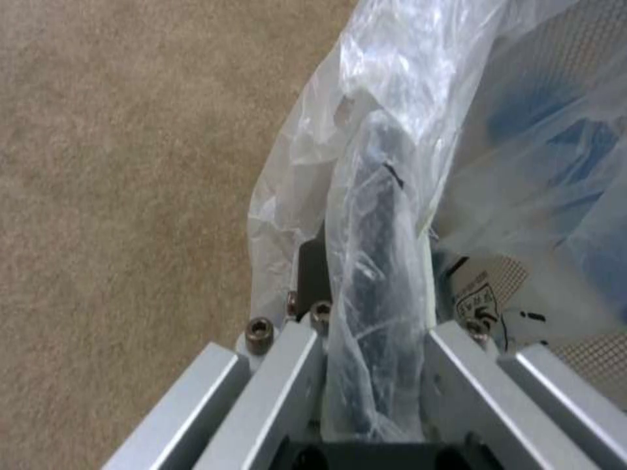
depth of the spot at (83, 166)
36.6cm.

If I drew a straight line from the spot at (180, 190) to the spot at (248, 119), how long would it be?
12.1cm.

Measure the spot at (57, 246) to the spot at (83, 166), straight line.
7.6cm.

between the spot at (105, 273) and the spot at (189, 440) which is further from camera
The spot at (105, 273).

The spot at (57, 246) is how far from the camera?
33.6cm.

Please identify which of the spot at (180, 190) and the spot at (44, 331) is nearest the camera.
The spot at (44, 331).

